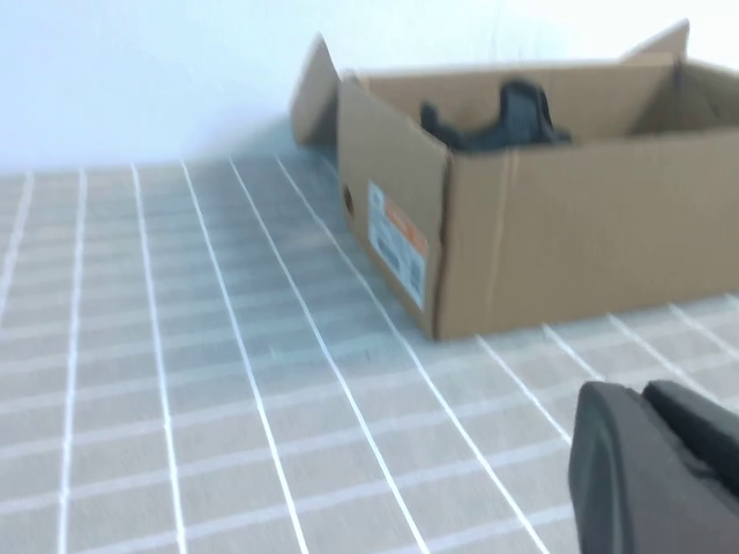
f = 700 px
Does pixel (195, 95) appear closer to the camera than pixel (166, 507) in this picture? No
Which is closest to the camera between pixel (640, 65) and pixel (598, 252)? Pixel (598, 252)
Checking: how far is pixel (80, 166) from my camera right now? Approx. 0.70 m
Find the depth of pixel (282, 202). Approx. 0.63 m
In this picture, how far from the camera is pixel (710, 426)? Approx. 0.09 m
